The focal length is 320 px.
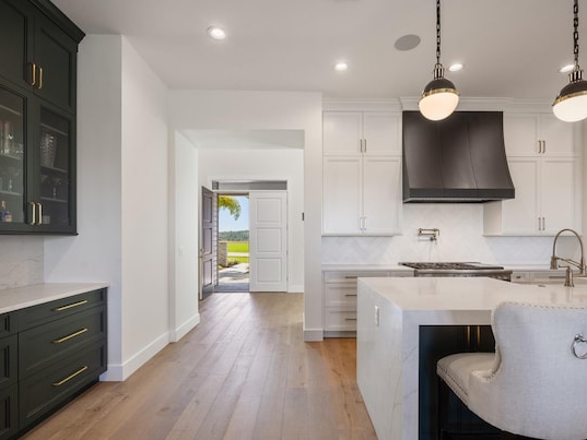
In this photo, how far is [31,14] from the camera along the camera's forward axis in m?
2.18

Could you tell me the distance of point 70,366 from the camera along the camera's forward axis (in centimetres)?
223

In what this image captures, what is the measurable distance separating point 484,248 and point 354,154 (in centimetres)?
215

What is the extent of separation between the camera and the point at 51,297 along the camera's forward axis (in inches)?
81.3

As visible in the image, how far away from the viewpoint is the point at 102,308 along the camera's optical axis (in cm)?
258

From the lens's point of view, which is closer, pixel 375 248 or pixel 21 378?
pixel 21 378

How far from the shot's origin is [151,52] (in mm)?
2965

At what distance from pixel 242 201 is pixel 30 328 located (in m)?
10.4

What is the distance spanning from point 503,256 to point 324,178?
2.61m

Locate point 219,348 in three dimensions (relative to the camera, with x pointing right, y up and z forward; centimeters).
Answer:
(-79, -136, 341)

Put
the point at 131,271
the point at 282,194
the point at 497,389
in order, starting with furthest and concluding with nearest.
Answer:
the point at 282,194, the point at 131,271, the point at 497,389

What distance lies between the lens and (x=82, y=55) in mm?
2666

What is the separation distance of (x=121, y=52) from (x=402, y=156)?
3.16 meters

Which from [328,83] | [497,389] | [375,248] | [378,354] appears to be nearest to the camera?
[497,389]

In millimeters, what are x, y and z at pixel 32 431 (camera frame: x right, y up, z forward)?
(-1624, -1316, 1979)

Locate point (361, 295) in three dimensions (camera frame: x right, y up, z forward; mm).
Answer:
(477, -531, 2288)

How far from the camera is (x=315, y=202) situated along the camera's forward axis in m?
3.77

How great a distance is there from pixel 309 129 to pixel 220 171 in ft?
10.7

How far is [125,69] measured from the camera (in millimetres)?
2737

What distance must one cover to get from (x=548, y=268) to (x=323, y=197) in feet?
9.43

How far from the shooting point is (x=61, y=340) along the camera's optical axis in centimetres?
215

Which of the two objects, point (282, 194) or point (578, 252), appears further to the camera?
point (282, 194)

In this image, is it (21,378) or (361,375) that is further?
(361,375)
